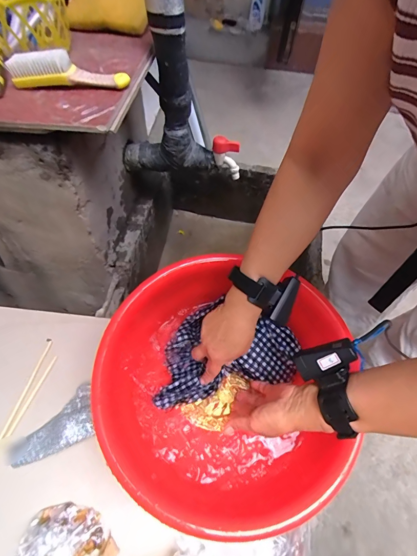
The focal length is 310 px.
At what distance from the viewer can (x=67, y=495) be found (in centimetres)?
45.5

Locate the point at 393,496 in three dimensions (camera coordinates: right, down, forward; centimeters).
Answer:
(51.1, 60.3, 83.4)

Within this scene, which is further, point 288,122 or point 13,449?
point 288,122

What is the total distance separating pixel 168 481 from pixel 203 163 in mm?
567

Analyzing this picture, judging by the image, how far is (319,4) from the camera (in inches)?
53.99

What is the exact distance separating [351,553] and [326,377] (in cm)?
72.5

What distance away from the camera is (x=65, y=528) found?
16.41 inches

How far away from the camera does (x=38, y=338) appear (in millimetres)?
575

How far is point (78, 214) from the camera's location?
51.7 cm

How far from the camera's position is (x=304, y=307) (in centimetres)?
52.7

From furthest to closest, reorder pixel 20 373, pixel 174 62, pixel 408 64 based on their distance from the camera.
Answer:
pixel 20 373 > pixel 174 62 > pixel 408 64

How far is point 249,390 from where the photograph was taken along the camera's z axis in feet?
1.634

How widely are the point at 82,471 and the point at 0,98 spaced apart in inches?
21.44

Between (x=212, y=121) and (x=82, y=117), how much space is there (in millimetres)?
1595

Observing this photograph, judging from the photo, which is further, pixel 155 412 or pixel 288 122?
pixel 288 122

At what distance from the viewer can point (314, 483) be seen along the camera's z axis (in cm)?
36.7

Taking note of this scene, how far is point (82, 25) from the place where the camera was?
526 mm

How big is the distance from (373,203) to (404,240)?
0.330 ft

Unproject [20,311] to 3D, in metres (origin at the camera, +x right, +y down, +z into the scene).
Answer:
(-0.357, 0.063, 0.586)

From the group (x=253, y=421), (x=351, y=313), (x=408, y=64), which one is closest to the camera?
(x=408, y=64)

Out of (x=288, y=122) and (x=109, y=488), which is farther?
(x=288, y=122)

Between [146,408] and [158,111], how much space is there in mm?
1665

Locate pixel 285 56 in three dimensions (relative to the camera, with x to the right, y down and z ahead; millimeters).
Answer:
(379, -1081, 1494)
